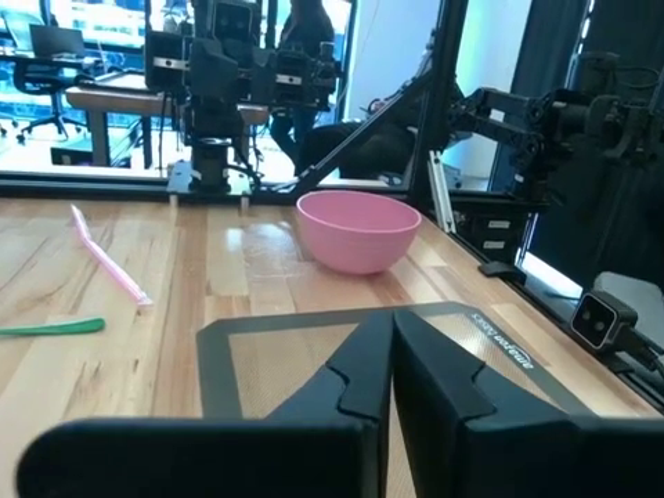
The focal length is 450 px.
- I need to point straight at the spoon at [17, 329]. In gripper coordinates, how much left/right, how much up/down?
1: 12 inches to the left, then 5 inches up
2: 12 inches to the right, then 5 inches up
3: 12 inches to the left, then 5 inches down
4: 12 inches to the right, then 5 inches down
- 3: 12 inches to the left, then 5 inches down
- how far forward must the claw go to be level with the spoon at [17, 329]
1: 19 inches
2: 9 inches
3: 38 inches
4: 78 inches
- 2: 9 inches
